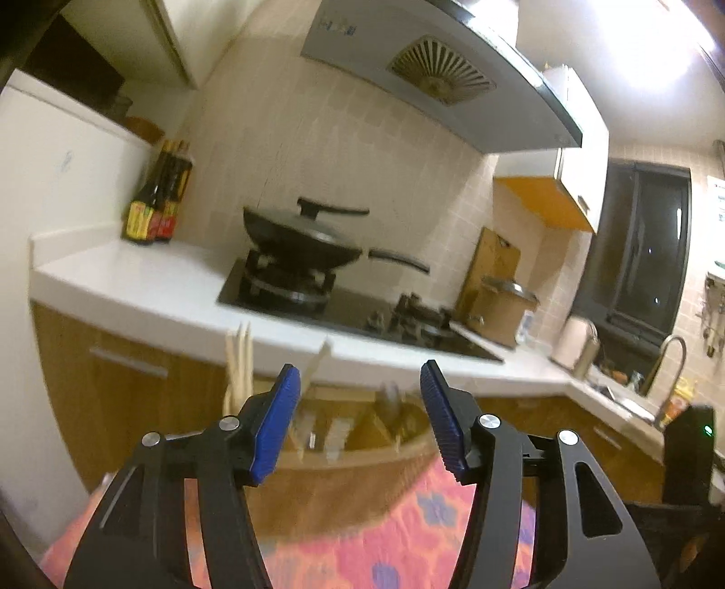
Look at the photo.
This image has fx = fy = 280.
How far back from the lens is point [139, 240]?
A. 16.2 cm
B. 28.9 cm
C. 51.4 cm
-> C.
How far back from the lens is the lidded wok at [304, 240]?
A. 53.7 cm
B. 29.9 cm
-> A.
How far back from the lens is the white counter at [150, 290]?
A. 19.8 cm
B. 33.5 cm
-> B.
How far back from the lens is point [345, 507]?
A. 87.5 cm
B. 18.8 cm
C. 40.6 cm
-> B.
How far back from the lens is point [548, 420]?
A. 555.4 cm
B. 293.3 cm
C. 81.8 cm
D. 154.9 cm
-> C.
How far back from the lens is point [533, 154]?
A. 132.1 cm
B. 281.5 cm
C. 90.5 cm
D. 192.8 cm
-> C.
